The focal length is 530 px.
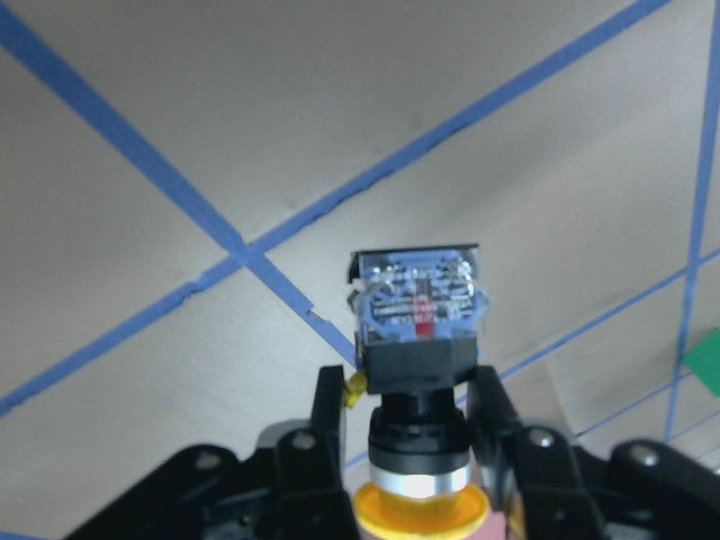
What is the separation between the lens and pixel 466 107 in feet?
0.73

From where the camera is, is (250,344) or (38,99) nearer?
(38,99)

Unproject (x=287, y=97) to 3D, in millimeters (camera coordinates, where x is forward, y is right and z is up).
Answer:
(191, -30, 62)

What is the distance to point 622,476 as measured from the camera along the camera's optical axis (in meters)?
0.10

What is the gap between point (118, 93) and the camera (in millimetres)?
170

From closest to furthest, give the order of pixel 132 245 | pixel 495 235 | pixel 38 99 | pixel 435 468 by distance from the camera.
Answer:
pixel 435 468 < pixel 38 99 < pixel 132 245 < pixel 495 235

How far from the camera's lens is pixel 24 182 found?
0.585 ft

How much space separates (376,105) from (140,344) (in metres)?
0.15

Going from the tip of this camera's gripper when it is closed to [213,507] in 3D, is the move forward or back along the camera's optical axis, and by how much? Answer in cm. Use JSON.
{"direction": "back", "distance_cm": 6.0}

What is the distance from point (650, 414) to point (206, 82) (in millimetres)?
622

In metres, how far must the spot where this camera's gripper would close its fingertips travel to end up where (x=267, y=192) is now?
0.10

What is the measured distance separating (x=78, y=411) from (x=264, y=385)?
0.10 m

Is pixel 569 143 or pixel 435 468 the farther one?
pixel 569 143

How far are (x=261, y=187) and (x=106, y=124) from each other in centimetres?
6.0

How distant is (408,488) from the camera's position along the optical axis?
0.14 m

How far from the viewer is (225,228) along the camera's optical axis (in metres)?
0.22

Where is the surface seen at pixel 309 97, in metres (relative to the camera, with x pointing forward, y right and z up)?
(0.194, -0.022, 0.063)

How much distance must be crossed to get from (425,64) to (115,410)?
0.750 feet

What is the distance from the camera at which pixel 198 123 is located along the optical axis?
186 mm

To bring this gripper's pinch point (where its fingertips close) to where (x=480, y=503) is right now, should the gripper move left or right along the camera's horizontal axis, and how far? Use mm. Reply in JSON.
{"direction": "right", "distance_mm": 19}

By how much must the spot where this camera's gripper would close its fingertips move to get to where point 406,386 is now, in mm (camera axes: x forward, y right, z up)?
(-15, -1, 6)

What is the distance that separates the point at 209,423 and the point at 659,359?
417 millimetres

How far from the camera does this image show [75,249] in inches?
7.96

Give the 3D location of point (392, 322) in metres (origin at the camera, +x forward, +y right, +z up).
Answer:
(0.144, 0.006, -0.015)

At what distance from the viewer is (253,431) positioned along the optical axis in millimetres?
336

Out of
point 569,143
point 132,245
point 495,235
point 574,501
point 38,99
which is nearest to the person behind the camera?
point 574,501
